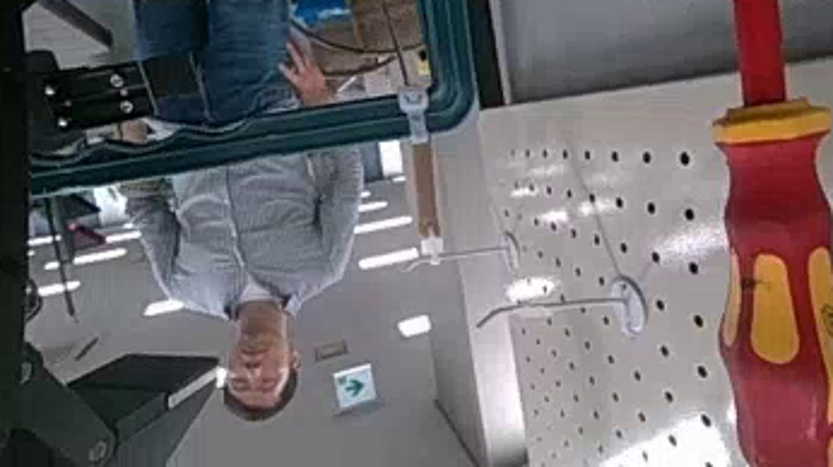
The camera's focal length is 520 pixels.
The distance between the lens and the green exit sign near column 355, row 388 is 119.9 in.
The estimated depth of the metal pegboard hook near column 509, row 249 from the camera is 19.4 in.
